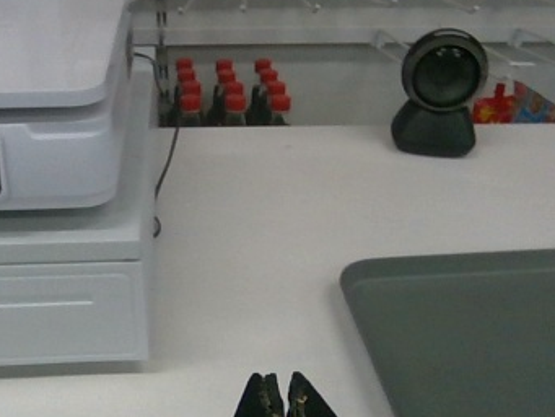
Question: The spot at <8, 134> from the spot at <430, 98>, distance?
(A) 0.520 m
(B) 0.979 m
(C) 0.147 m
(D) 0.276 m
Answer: A

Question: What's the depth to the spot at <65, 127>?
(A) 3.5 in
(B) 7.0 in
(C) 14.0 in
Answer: C

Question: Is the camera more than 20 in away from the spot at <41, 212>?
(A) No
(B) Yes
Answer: A

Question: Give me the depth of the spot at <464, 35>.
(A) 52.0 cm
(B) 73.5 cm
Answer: B

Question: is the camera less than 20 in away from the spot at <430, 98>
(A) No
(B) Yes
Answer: A

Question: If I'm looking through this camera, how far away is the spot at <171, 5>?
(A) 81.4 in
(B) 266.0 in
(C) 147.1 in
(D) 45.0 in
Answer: D

